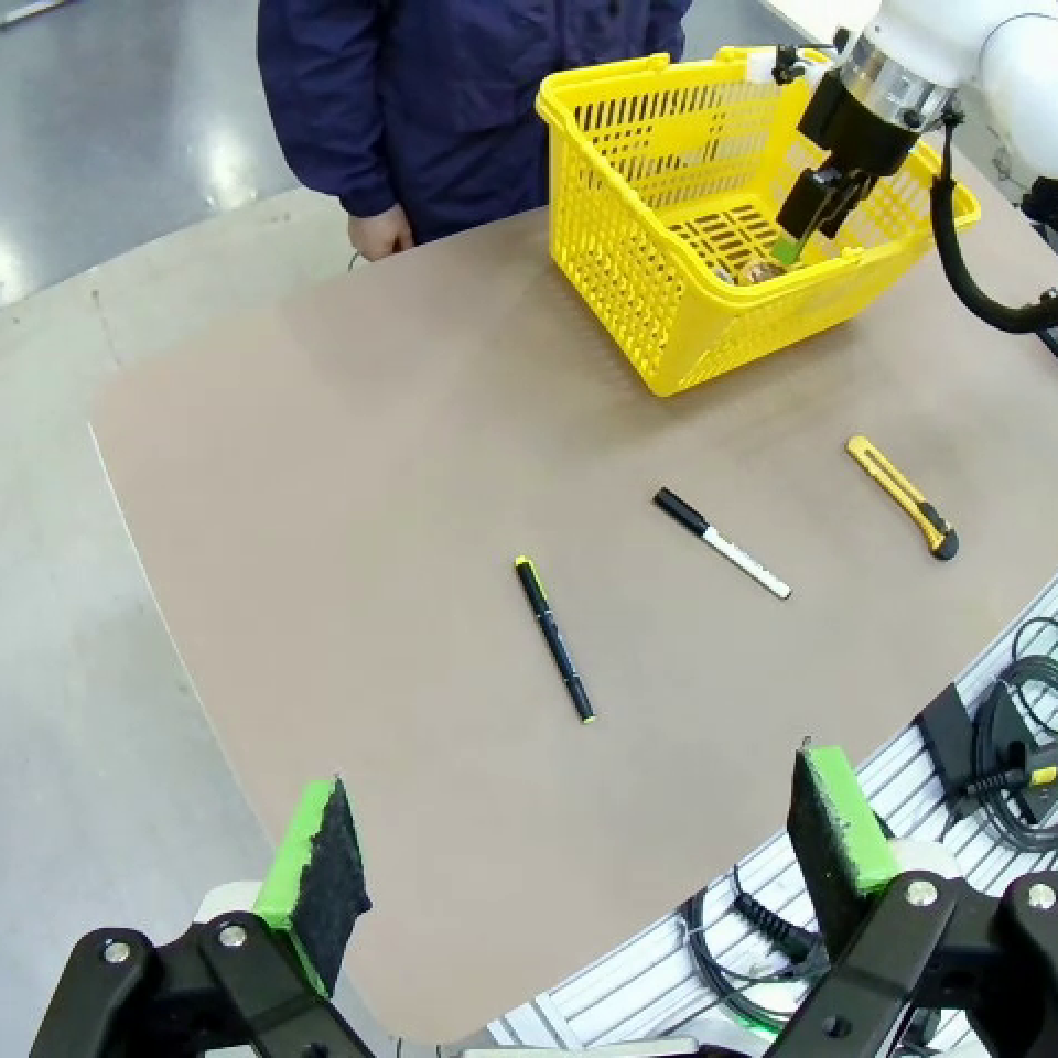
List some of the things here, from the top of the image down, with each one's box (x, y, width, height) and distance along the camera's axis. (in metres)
1. yellow plastic basket: [538, 48, 401, 349]; 0.729 m
2. yellow utility knife: [846, 434, 113, 126]; 0.667 m
3. black and white marker: [655, 487, 136, 113]; 0.639 m
4. black highlighter pen: [516, 555, 79, 168]; 0.595 m

